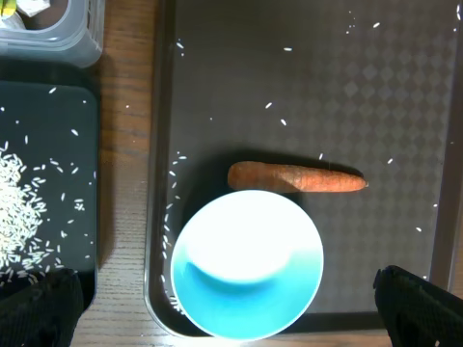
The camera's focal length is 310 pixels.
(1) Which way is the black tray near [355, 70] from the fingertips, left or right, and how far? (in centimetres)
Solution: 11.9 centimeters right.
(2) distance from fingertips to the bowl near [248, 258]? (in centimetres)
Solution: 19.4 centimeters.
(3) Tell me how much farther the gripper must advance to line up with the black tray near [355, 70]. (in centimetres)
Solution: 23.0 centimeters.
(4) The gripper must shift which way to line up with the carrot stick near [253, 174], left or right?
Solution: Right.
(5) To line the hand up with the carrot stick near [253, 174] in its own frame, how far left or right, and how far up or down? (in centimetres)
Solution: 2.4 centimeters right, 5.0 centimeters down.
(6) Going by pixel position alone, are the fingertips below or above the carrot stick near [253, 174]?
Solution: Below.
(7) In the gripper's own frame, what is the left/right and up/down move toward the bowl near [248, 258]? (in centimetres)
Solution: 2.1 centimeters right, 12.2 centimeters down.
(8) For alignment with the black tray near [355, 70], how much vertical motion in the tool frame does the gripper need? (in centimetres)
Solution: 3.1 centimeters up.
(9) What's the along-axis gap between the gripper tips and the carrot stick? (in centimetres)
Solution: 17.6 centimeters.
